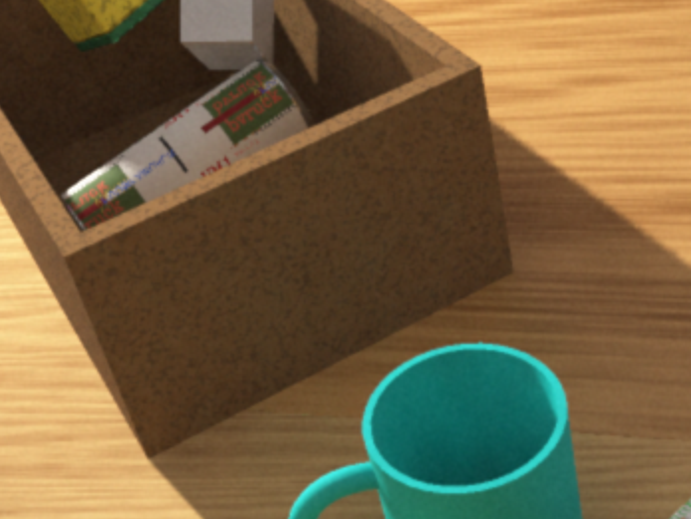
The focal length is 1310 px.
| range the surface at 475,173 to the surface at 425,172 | 0.03 m |
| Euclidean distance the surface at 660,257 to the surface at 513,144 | 0.13 m |
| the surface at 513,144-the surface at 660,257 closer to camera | the surface at 660,257 |
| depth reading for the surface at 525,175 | 0.71 m |
